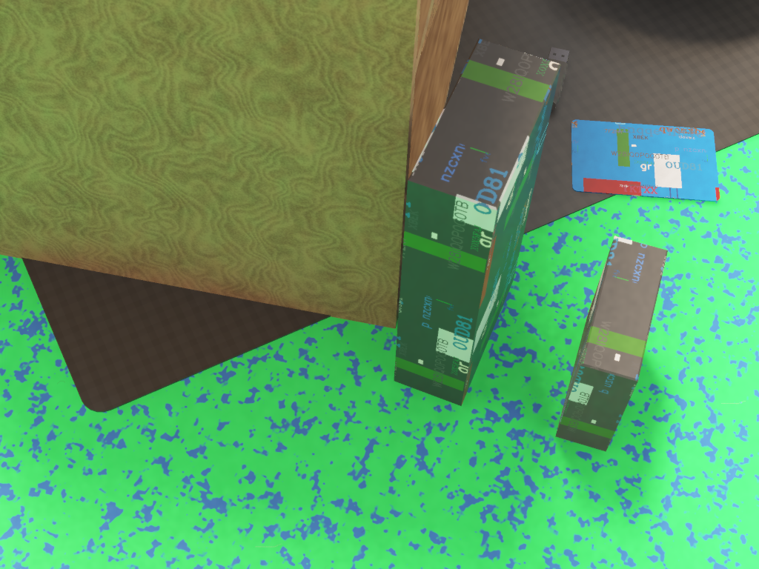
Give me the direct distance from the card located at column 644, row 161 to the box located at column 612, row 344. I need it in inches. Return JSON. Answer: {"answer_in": 7.6}
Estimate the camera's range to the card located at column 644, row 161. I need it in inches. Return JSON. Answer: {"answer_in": 27.4}
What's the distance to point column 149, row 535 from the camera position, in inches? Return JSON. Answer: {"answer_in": 22.4}
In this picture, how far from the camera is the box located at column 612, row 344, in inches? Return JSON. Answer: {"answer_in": 21.3}
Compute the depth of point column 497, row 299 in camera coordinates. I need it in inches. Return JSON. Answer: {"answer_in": 23.5}
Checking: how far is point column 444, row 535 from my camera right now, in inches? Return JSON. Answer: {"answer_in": 22.6}
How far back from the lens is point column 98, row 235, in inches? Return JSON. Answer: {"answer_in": 24.2}
